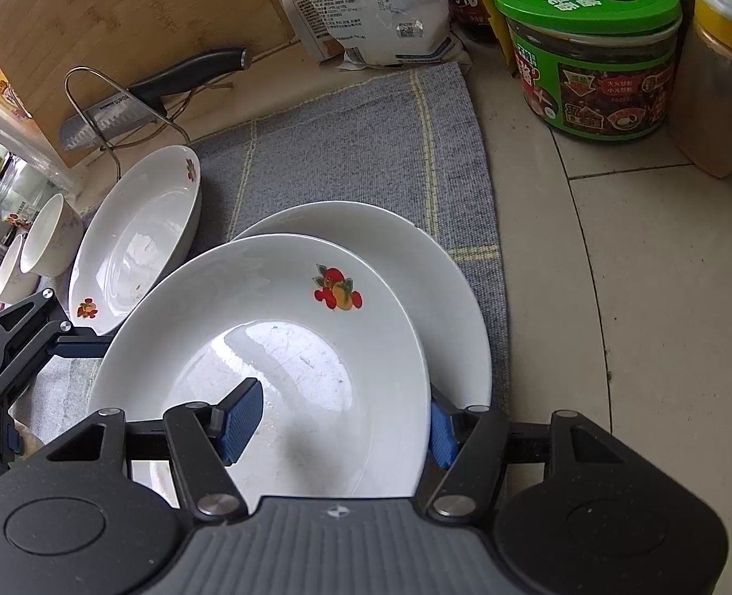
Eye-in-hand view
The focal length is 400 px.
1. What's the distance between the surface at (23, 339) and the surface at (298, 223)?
approx 0.178 meters
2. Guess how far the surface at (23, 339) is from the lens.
About 0.170 meters from the camera.
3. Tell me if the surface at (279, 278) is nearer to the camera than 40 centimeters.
yes
